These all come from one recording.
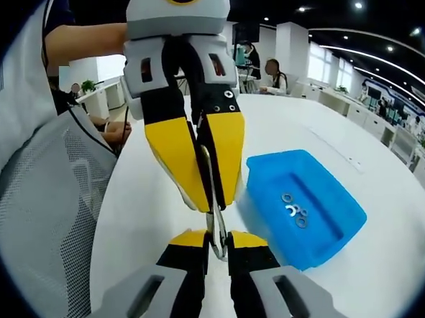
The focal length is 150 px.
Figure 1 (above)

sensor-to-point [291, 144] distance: 35.8 cm
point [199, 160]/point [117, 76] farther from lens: Point [117, 76]
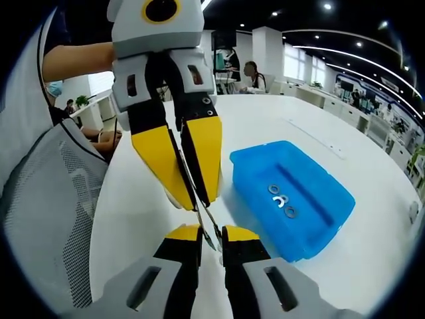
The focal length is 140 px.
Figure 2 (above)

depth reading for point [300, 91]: 231.7 cm
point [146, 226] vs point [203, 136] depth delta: 8.2 cm
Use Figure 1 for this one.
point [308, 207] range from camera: 19.3 cm
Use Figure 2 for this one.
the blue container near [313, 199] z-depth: 17.9 cm
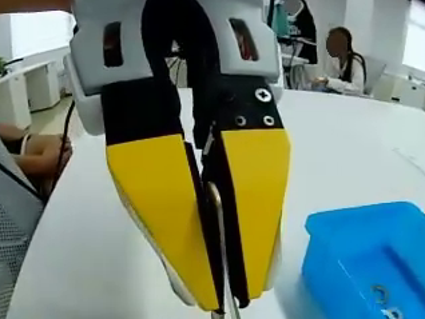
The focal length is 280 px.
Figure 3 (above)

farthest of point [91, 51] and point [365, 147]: Point [365, 147]
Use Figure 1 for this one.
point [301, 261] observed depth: 10.7 cm
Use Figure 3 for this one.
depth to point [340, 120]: 60.7 cm
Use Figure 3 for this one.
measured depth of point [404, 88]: 275.6 cm
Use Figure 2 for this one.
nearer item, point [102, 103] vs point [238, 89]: Point [238, 89]
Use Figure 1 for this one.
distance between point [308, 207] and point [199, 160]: 20.9 cm
